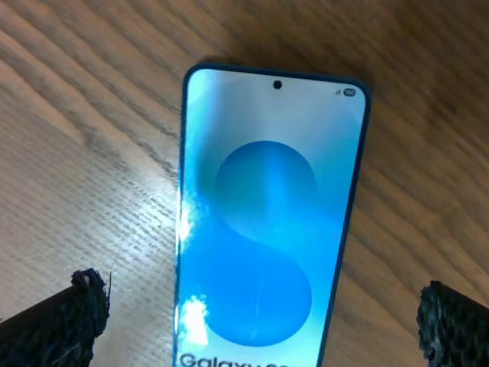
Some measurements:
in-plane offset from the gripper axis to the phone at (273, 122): 0.2 in to the right and 1.4 in up.
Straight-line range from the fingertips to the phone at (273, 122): 2.8 in.
